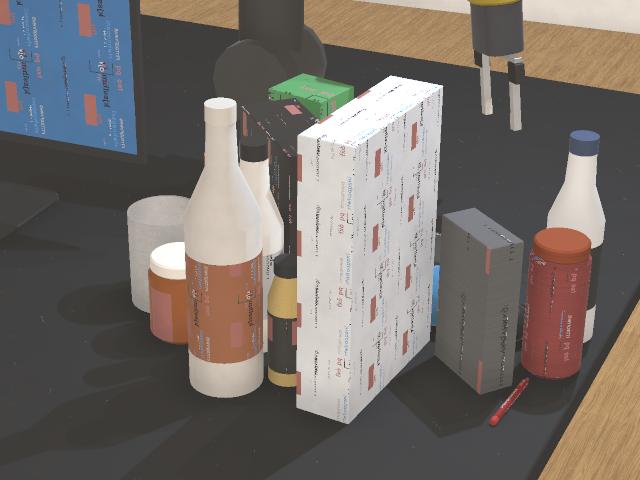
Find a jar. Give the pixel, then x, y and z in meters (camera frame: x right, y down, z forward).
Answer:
(556, 303), at (0.236, 0.064, 1.375)

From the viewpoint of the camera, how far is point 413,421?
1350mm

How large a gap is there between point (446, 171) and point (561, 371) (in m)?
0.549

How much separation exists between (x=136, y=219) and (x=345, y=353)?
35.6 cm

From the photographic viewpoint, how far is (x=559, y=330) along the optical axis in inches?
54.65

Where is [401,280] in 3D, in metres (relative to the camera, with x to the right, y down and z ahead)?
(0.082, 0.041, 1.379)

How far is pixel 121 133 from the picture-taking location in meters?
1.621

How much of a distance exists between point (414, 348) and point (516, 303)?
14.0 cm

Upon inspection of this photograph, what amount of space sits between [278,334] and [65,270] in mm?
364

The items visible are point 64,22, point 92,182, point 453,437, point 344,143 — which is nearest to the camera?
point 344,143

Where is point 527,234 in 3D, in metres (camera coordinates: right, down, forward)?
(0.261, -0.007, 1.728)

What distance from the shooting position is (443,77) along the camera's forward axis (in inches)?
88.57

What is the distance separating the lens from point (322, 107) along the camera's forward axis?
155.1 centimetres

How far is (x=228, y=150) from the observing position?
4.239ft

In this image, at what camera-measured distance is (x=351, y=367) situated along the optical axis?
1.318 m

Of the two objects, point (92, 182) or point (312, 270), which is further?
point (92, 182)

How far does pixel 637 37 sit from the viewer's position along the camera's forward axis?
460.4 cm

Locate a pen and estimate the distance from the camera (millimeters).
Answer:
(509, 401), 1371 millimeters

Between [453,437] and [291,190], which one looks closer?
[453,437]
